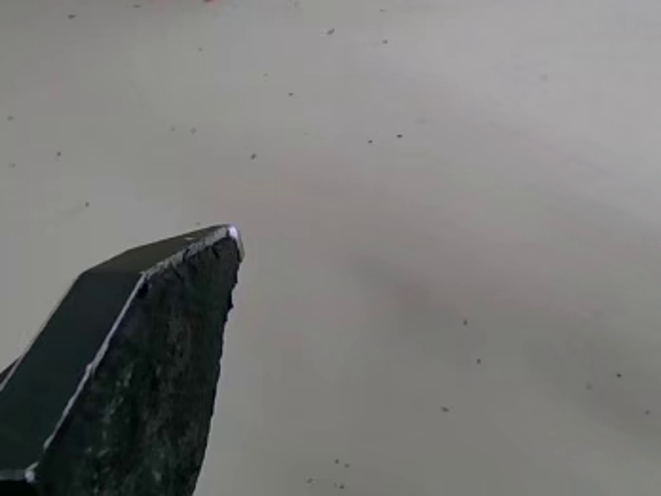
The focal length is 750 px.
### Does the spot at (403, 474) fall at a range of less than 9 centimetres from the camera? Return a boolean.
false

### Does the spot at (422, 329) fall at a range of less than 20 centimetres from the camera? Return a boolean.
true

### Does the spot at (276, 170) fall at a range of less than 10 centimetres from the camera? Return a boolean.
false

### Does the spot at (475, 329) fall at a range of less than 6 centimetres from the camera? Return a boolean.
false

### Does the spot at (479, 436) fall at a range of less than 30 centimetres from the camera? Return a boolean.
true

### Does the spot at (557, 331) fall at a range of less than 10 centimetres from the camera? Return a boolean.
false

